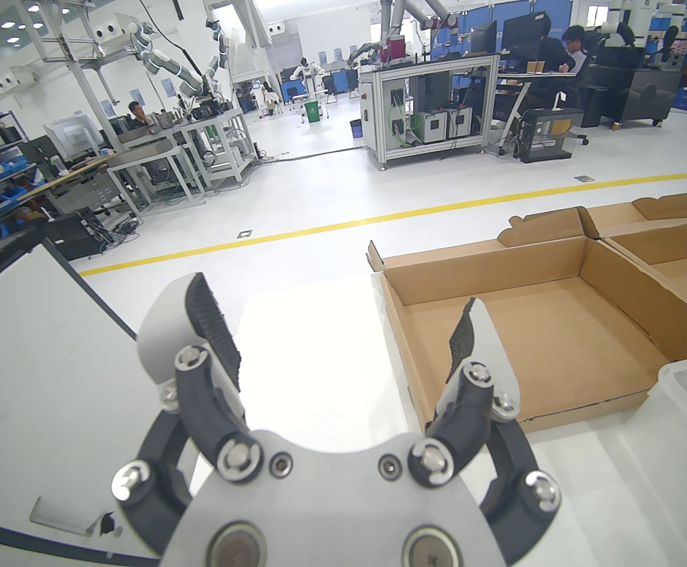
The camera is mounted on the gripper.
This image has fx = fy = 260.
[request] Which is further into the scene, the spot at pixel [153, 257] or the spot at pixel [319, 324]?
[reply] spot at pixel [153, 257]
[request] Please determine how far apart the spot at pixel [365, 201] and the spot at pixel [153, 257] are. (in cm) Roughly is fine. Digits only.
[reply] 204
[request] Tell me if the spot at pixel [320, 165] is farther away than the spot at pixel [493, 64].
[reply] Yes
[request] Between the spot at pixel [83, 133] and the spot at pixel [340, 212], which is nearer the lens?
[reply] spot at pixel [340, 212]
[request] what depth is the spot at pixel [365, 201] at
(in cm) Roughly is fine. Digits only.
[reply] 238
